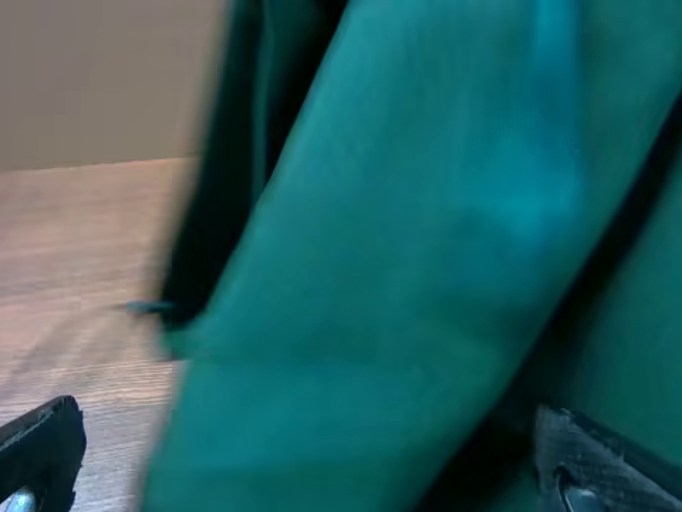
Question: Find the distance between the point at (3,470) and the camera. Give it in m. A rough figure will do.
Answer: Approx. 0.07 meters

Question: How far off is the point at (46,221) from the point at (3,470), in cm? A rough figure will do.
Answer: Approx. 46 centimeters

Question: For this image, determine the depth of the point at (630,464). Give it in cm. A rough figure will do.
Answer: Approx. 7 centimeters

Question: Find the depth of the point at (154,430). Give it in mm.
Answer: Approx. 258 millimeters

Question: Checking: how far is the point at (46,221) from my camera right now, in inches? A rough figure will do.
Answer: Approx. 18 inches

